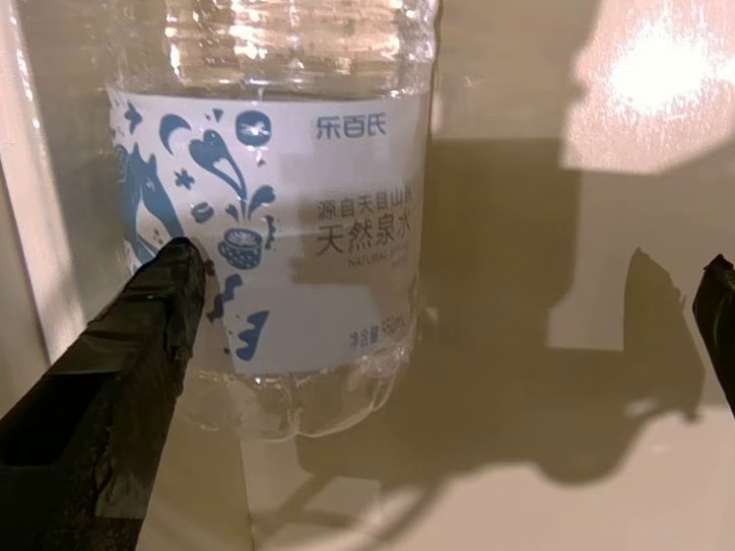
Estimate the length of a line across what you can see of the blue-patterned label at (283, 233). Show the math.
Real span ≈ 6.5 cm
Endpoints: (125, 230), (419, 237)
Span in pixels = √((419 - 125)² + (237 - 230)²) = 294 px
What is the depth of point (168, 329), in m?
0.107
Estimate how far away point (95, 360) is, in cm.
9.2
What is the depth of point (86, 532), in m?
0.074
